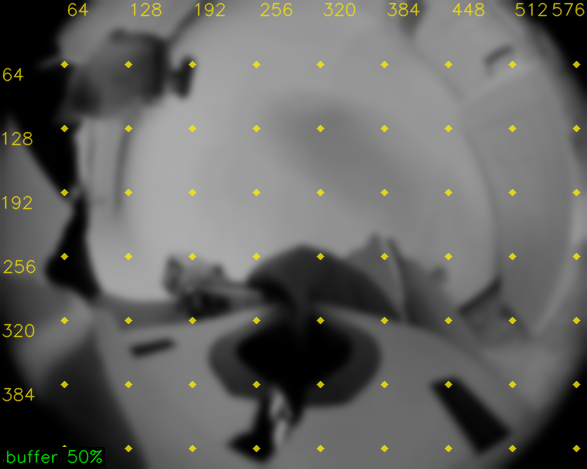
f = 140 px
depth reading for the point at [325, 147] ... 374 mm
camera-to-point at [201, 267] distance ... 194 mm
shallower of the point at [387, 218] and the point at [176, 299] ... the point at [176, 299]
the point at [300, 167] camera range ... 414 mm
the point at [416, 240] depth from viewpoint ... 370 mm
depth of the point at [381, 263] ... 251 mm
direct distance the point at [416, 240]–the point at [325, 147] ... 420 mm
